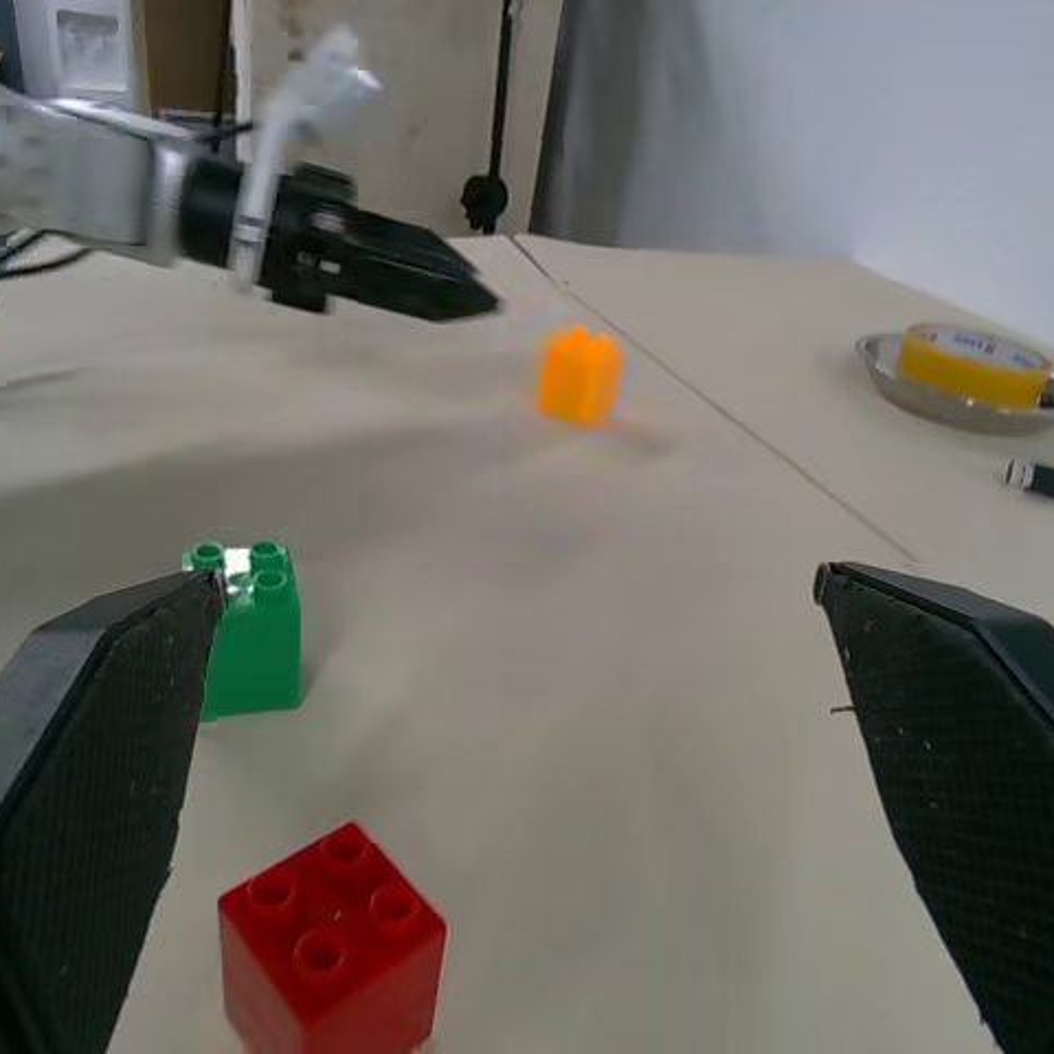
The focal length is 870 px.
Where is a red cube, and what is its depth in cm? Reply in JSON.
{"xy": [330, 943], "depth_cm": 15.3}
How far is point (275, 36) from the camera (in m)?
1.12
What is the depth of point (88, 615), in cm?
8.1
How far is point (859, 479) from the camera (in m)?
0.45
